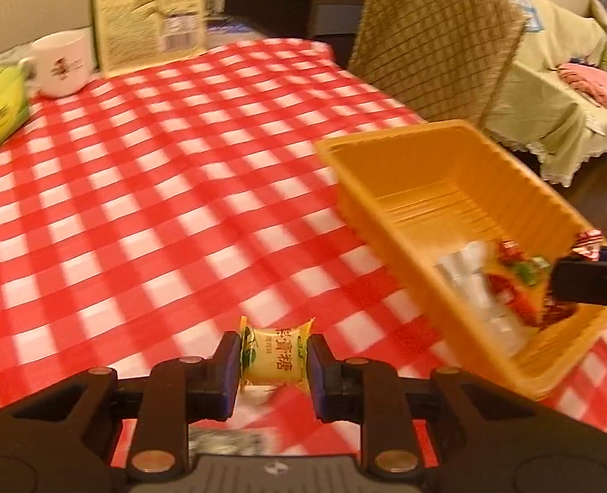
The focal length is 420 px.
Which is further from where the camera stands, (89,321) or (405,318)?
(405,318)

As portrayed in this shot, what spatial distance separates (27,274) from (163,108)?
295 mm

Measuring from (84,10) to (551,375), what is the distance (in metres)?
1.385

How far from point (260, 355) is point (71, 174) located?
0.355m

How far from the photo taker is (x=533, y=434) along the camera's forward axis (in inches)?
2.36

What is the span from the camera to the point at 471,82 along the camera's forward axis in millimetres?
863

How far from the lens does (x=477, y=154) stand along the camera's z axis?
0.432 meters

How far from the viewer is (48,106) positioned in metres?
0.478

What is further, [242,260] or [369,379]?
[242,260]

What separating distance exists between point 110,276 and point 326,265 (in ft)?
0.584

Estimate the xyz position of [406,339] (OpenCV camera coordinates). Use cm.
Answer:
(7.9, 7.1, 30.5)

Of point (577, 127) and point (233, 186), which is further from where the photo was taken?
point (577, 127)

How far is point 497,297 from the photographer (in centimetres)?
31.7

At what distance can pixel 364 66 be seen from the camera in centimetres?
105.6

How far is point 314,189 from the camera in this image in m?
0.420

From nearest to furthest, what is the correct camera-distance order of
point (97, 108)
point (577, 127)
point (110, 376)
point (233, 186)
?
point (110, 376)
point (233, 186)
point (97, 108)
point (577, 127)

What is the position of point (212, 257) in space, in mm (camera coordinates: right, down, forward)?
(-74, 9, 336)

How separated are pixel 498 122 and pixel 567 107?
41.1 cm

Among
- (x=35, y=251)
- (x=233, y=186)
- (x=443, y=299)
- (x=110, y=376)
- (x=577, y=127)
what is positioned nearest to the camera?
(x=110, y=376)

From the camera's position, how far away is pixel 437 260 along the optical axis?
1.219 feet

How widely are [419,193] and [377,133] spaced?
9.0cm

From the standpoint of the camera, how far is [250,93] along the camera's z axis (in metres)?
0.562

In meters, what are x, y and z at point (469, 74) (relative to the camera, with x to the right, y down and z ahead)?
(0.393, -0.399, 0.859)
